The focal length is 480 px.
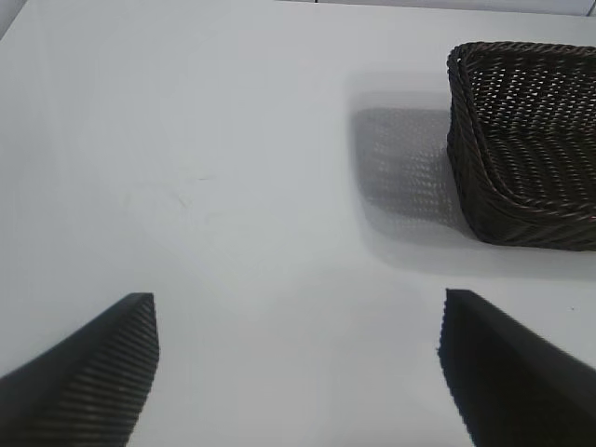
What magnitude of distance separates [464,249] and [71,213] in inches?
13.63

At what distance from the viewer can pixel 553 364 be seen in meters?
0.085

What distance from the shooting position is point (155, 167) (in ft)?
1.511

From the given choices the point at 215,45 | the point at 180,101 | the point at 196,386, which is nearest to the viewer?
the point at 196,386

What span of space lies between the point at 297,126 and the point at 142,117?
16.2 cm

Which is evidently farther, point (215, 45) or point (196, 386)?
point (215, 45)

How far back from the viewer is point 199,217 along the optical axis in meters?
0.428

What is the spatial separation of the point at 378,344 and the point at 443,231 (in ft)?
0.426

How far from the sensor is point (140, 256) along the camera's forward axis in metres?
0.399

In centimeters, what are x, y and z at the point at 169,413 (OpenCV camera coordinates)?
(-9.1, 13.7, 32.8)

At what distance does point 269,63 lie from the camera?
1.885 feet

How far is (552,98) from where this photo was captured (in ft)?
1.574

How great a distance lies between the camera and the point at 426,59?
0.604 m

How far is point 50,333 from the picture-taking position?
354mm

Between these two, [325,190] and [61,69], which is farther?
[61,69]

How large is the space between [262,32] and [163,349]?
0.422 metres

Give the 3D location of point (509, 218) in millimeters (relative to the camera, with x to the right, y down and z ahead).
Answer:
(158, 5, 370)

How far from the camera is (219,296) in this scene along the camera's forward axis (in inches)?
15.07

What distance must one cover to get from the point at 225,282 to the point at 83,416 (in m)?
0.309

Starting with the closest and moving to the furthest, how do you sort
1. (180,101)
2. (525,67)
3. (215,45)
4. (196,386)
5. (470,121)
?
(196,386), (470,121), (525,67), (180,101), (215,45)

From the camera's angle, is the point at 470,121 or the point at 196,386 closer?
the point at 196,386

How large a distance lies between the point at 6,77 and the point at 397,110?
1.398 ft

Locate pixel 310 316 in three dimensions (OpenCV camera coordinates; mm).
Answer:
(5, 82, 378)
